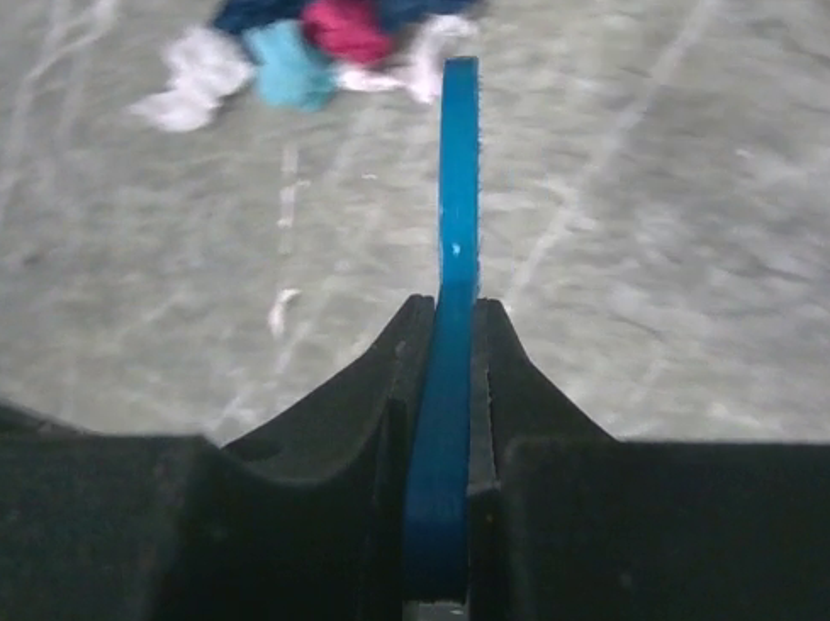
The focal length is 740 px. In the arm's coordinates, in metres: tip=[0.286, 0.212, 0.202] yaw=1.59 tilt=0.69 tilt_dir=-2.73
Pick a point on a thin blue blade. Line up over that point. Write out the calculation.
Thin blue blade: pixel (437, 482)
Going straight down, the gripper lands at: (604, 158)
Gap right in the image ≈ 0.018 m, after correcting for the viewing angle (in raw pixels, the point is left of the landing spot)
Gap up in the image ≈ 0.000 m
Image right, in the arm's axes = (cos(yaw), sin(yaw)) = (cos(1.59), sin(1.59)) = (-0.019, 1.000)
Image up, in the arm's axes = (-sin(yaw), cos(yaw)) = (-1.000, -0.019)
Move = gap right × image right + gap up × image up = 0.018 × (-0.019, 1.000) + 0.000 × (-1.000, -0.019) = (0.000, 0.018) m
New position = tip + move = (0.286, 0.212) + (0.000, 0.018) = (0.286, 0.230) m
Distance to move = √(0.000² + 0.018²) = 0.018 m
Lined up already (within 0.02 m)? 0.018 < 0.02, so yes
